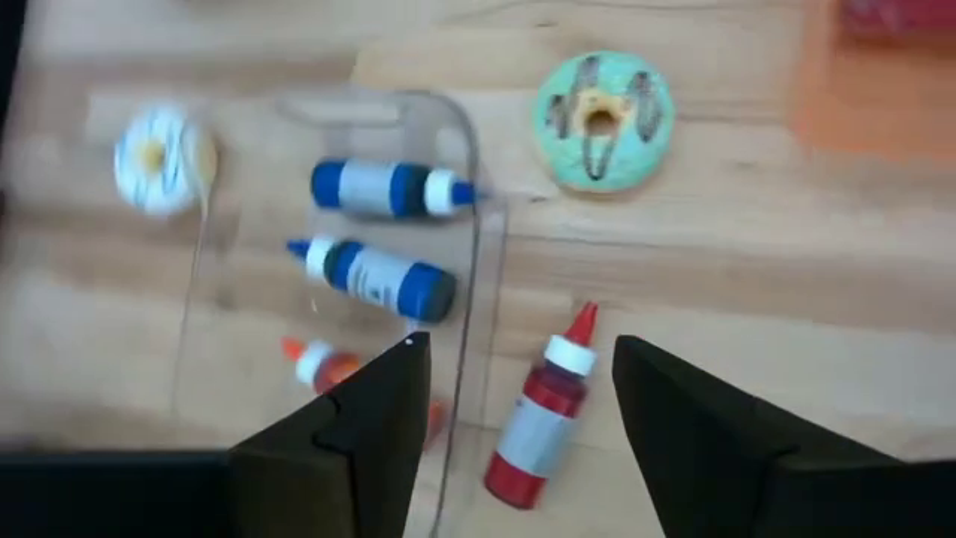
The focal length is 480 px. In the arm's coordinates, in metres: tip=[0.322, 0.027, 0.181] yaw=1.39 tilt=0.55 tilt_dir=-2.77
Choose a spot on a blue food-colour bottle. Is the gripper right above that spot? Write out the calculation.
Blue food-colour bottle: pixel (404, 284)
Going straight down, the gripper lands at: (594, 333)
Gap right in the image ≈ -0.109 m
Gap up in the image ≈ 0.029 m
Image right, in the arm's axes = (cos(yaw), sin(yaw)) = (cos(1.39), sin(1.39)) = (0.180, 0.984)
Image up, in the arm's axes = (-sin(yaw), cos(yaw)) = (-0.984, 0.180)
Move = gap right · image right + gap up · image up = -0.109 · (0.180, 0.984) + 0.029 · (-0.984, 0.180) = (-0.048, -0.102) m
Target = tip + move = (0.322, 0.027) + (-0.048, -0.102) = (0.274, -0.075) m
Length of the move = √((-0.048)² + (-0.102)²) = 0.113 m
Lined up (within 0.02 m)? 0.113 ≥ 0.02, so no
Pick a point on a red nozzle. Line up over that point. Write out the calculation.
Red nozzle: pixel (578, 334)
Going straight down, the gripper lands at: (594, 333)
Gap right in the image ≈ -0.008 m
Gap up in the image ≈ 0.000 m
Image right, in the arm's axes = (cos(yaw), sin(yaw)) = (cos(1.39), sin(1.39)) = (0.180, 0.984)
Image up, in the arm's axes = (-sin(yaw), cos(yaw)) = (-0.984, 0.180)
Move = gap right · image right + gap up · image up = -0.008 · (0.180, 0.984) + 0.000 · (-0.984, 0.180) = (-0.001, -0.008) m
Target = tip + move = (0.322, 0.027) + (-0.001, -0.008) = (0.321, 0.019) m
Length of the move = √((-0.001)² + (-0.008)²) = 0.008 m
Lined up before moving (within 0.02 m)? 0.008 < 0.02, so yes
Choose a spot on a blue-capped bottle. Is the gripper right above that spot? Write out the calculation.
Blue-capped bottle: pixel (366, 187)
Going straight down, the gripper lands at: (594, 333)
Gap right in the image ≈ -0.137 m
Gap up in the image ≈ 0.091 m
Image right, in the arm's axes = (cos(yaw), sin(yaw)) = (cos(1.39), sin(1.39)) = (0.180, 0.984)
Image up, in the arm's axes = (-sin(yaw), cos(yaw)) = (-0.984, 0.180)
Move = gap right · image right + gap up · image up = -0.137 · (0.180, 0.984) + 0.091 · (-0.984, 0.180) = (-0.114, -0.118) m
Target = tip + move = (0.322, 0.027) + (-0.114, -0.118) = (0.208, -0.091) m
Length of the move = √((-0.114)² + (-0.118)²) = 0.164 m
Lined up (within 0.02 m)? 0.164 ≥ 0.02, so no
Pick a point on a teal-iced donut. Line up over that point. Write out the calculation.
Teal-iced donut: pixel (605, 112)
Going straight down, the gripper lands at: (594, 333)
Gap right in the image ≈ 0.011 m
Gap up in the image ≈ 0.128 m
Image right, in the arm's axes = (cos(yaw), sin(yaw)) = (cos(1.39), sin(1.39)) = (0.180, 0.984)
Image up, in the arm's axes = (-sin(yaw), cos(yaw)) = (-0.984, 0.180)
Move = gap right · image right + gap up · image up = 0.011 · (0.180, 0.984) + 0.128 · (-0.984, 0.180) = (-0.124, 0.034) m
Target = tip + move = (0.322, 0.027) + (-0.124, 0.034) = (0.198, 0.061) m
Length of the move = √((-0.124)² + 0.034²) = 0.129 m
Lined up before moving (within 0.02 m)? 0.129 ≥ 0.02, so no
